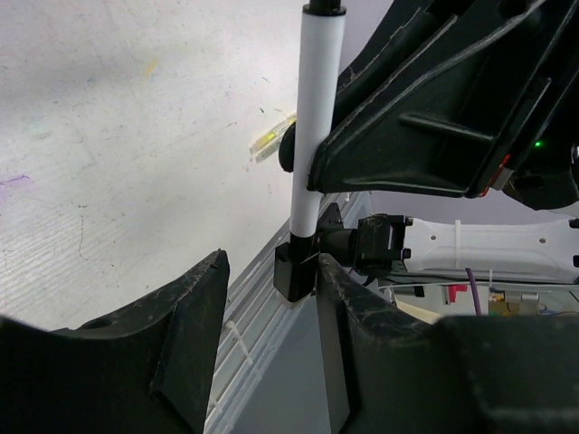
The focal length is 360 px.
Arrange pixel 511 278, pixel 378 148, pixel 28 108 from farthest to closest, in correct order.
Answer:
pixel 511 278 > pixel 28 108 > pixel 378 148

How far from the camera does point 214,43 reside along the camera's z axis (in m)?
0.390

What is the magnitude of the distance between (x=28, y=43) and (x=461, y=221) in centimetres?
76.1

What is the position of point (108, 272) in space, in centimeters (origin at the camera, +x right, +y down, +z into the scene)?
(-13.6, 4.1, 27.5)

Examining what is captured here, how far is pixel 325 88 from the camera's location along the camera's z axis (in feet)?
0.282

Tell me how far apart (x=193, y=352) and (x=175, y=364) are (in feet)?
0.039

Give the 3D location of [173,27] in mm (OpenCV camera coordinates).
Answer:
(-105, -185, 338)

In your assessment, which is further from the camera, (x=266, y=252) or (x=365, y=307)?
(x=266, y=252)

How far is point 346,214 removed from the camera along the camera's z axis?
0.709m

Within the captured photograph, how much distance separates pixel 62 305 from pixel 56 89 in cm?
15.1

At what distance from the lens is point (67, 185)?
250 mm

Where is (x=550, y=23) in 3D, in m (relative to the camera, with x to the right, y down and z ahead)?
(0.086, -0.063, 0.112)

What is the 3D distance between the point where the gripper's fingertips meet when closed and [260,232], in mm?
303

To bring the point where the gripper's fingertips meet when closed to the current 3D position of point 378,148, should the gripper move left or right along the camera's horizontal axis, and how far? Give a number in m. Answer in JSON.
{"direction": "right", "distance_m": 0.034}

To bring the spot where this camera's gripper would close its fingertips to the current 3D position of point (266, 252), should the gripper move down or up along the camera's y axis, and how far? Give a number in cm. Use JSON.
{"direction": "down", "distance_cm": 2.5}

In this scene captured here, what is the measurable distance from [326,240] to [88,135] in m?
0.377

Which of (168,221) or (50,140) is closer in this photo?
(50,140)

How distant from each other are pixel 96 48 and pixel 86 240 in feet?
0.488

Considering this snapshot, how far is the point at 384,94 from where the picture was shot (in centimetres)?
10.2

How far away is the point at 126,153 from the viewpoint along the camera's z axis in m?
0.292

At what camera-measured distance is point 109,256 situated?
277mm

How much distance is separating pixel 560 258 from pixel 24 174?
20.29 inches

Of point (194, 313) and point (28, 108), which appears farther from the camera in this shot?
point (28, 108)

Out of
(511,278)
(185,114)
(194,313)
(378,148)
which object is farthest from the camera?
(511,278)

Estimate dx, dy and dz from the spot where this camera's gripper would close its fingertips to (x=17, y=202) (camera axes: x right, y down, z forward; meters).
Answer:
(-0.164, -0.028, 0.075)

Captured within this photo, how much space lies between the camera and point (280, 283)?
132 millimetres

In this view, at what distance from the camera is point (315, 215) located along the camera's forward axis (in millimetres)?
113
